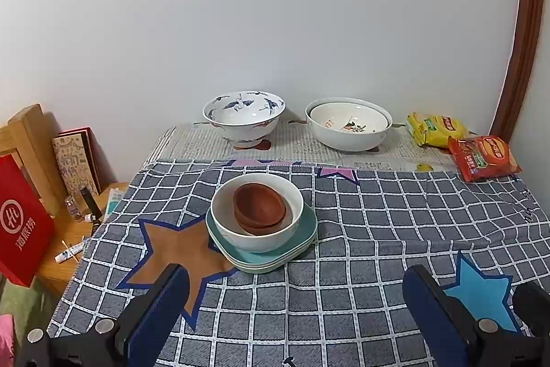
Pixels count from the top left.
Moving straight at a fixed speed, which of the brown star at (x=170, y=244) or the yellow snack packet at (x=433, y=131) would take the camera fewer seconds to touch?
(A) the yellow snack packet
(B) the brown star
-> B
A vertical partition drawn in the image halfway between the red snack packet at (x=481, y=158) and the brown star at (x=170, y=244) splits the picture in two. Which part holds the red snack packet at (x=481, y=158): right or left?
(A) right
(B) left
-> A
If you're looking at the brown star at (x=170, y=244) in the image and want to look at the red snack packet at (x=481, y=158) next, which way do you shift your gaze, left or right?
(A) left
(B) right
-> B
